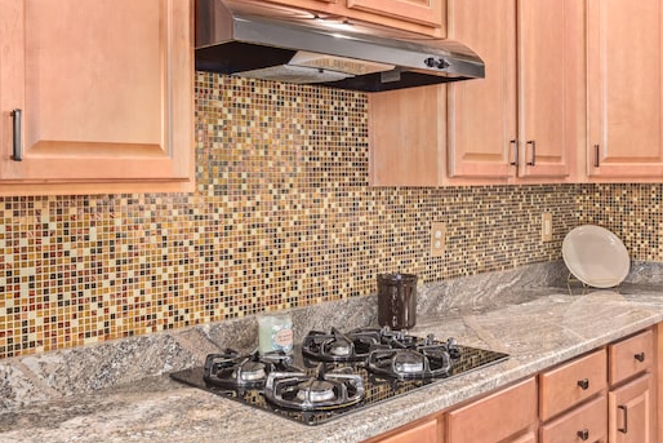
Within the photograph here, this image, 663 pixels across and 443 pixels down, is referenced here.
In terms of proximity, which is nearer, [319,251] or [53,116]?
[53,116]

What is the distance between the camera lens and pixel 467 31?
7.63ft

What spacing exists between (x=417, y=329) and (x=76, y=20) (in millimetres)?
1491

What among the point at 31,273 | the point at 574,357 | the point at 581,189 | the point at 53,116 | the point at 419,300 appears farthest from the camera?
the point at 581,189

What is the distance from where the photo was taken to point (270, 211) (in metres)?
2.17

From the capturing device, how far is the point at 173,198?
191cm

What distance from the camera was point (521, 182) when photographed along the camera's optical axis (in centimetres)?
261

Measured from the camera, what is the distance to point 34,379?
1.63 meters

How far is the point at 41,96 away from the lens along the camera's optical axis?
1.29 metres

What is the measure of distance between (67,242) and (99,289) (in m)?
0.15

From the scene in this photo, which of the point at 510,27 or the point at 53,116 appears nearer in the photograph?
the point at 53,116

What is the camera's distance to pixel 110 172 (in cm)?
139

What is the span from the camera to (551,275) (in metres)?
3.31

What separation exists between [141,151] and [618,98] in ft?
7.27

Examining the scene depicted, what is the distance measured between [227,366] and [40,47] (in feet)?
3.09

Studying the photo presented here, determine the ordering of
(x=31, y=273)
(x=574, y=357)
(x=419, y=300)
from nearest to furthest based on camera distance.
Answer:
(x=31, y=273) → (x=574, y=357) → (x=419, y=300)

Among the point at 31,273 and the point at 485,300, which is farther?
the point at 485,300

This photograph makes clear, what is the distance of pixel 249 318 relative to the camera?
210 cm

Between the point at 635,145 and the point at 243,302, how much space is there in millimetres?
1847

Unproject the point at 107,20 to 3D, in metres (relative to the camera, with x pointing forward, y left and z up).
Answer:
(1.38, 0.45, 0.40)

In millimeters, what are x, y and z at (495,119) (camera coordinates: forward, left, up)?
(2450, -586, 363)

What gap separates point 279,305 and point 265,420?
74 cm

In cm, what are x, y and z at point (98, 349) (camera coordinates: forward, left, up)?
(174, 58, -32)
